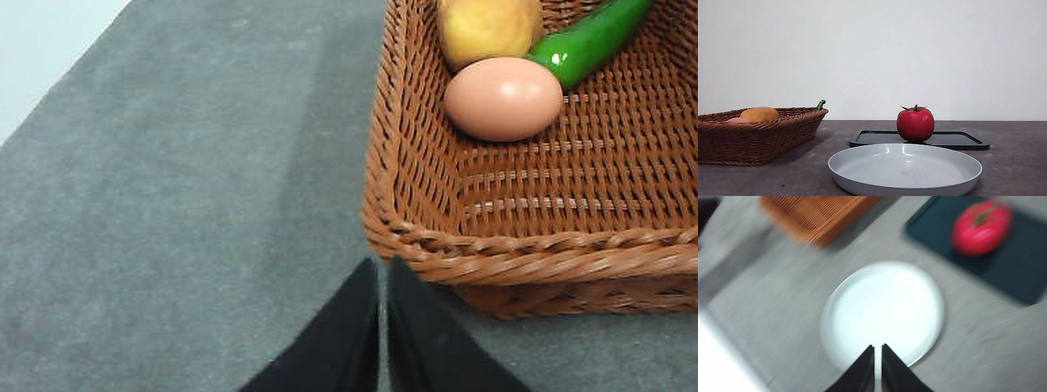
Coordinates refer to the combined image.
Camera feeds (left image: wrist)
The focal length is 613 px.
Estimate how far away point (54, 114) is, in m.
0.450
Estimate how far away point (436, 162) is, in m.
0.288
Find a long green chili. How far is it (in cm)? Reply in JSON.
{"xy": [606, 15], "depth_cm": 36.1}
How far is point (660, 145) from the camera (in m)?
0.306
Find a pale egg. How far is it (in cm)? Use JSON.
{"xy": [503, 99], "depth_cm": 30.2}
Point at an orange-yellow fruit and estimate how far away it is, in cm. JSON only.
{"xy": [490, 12], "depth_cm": 34.2}
